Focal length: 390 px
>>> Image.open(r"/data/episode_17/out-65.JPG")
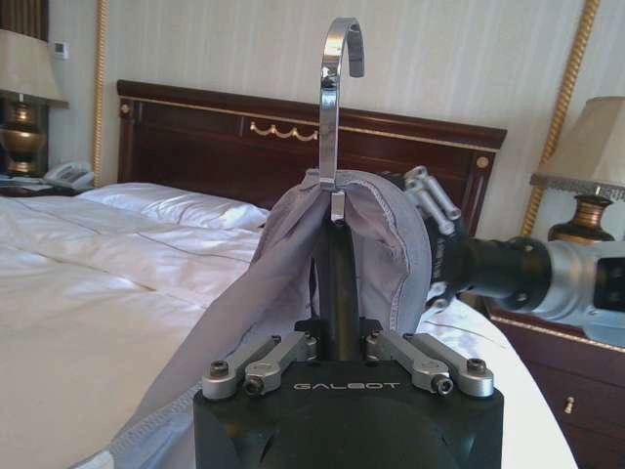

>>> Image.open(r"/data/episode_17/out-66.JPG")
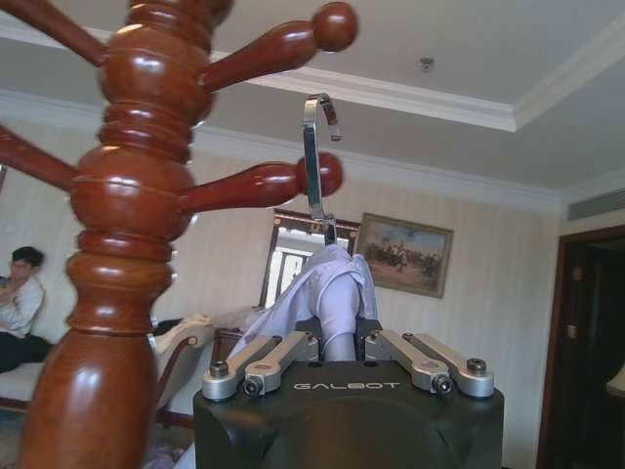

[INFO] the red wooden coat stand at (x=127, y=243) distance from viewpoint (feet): 0.8
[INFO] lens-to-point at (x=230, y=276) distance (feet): 10.8
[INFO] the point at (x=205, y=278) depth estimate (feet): 10.8
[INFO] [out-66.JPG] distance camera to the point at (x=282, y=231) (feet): 10.9
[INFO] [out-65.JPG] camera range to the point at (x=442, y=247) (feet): 1.1
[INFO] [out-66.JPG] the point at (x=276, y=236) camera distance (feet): 10.8
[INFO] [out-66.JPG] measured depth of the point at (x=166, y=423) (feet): 10.1
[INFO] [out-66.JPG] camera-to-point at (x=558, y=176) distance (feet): 10.3
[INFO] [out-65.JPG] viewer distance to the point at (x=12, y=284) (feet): 2.7
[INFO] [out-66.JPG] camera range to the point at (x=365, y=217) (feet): 11.1
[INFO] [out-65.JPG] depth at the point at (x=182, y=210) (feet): 5.5
